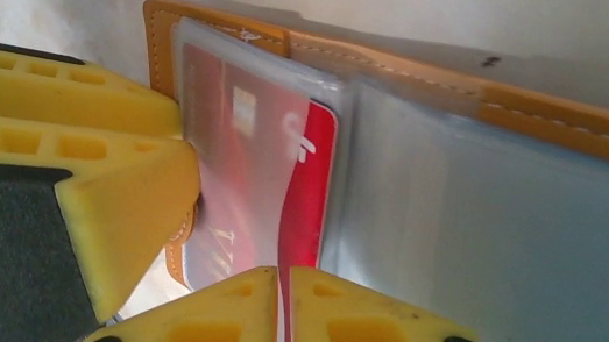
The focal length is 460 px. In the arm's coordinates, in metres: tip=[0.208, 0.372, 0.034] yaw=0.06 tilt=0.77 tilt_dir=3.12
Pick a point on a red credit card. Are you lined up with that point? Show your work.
Red credit card: pixel (262, 139)
Where the gripper would land, going straight down: (319, 262)
Gap right in the image ≈ -0.019 m
Gap up in the image ≈ 0.023 m
Image right, in the arm's axes = (cos(yaw), sin(yaw)) = (cos(0.06), sin(0.06)) = (0.998, 0.060)
Image up, in the arm's axes = (-sin(yaw), cos(yaw)) = (-0.060, 0.998)
Move = gap right × image right + gap up × image up = -0.019 × (0.998, 0.060) + 0.023 × (-0.060, 0.998) = (-0.020, 0.022) m
New position = tip + move = (0.208, 0.372) + (-0.020, 0.022) = (0.188, 0.394) m
Distance to move = √((-0.020)² + 0.022²) = 0.030 m
Lined up (within 0.02 m)? 0.030 ≥ 0.02, so no
